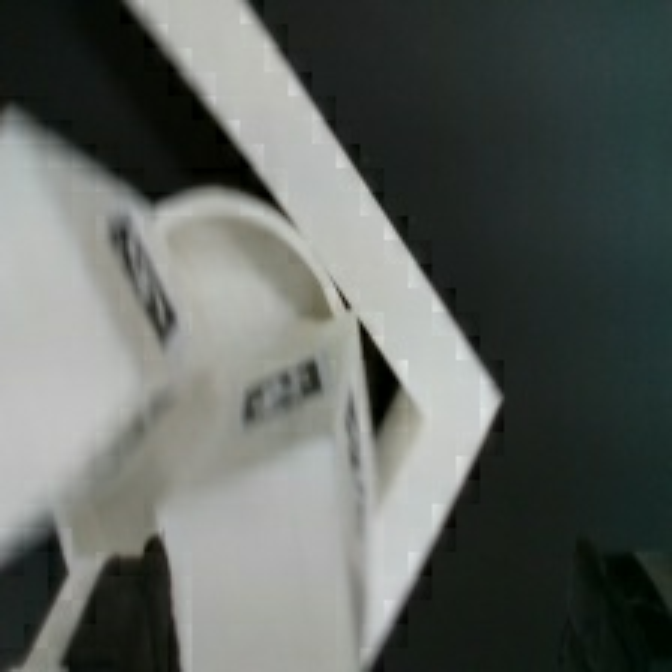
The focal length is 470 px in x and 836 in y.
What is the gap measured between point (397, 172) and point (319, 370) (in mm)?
74

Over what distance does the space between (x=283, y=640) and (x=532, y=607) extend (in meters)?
0.156

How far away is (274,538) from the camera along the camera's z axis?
98mm

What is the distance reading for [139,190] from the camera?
17.1 cm

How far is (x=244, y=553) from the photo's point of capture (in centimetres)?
9.8

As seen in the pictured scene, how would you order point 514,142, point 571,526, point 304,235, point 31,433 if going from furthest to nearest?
point 571,526
point 514,142
point 304,235
point 31,433

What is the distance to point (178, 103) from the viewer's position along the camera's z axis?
0.170 m

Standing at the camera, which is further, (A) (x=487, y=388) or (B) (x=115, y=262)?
(A) (x=487, y=388)

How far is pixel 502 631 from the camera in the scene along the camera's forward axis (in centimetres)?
21.5

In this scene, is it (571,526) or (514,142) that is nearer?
(514,142)

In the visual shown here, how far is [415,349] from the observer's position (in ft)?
0.535

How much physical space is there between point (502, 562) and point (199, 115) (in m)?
0.164

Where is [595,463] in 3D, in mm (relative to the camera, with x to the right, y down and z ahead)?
(113, 33, 212)

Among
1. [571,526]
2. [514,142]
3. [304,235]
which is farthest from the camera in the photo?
[571,526]

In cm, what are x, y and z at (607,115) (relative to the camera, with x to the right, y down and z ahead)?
(10.8, -4.9, 19.3)

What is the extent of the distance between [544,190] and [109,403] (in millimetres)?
168

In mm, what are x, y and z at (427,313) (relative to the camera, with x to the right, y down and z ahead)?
(30, -3, 162)

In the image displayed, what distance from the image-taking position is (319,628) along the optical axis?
0.101 m

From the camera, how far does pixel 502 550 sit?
0.210 m

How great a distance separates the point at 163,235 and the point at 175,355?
0.139 ft

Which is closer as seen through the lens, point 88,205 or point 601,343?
point 88,205

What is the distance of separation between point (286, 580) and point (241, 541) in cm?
1.1

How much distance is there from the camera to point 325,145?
151 millimetres
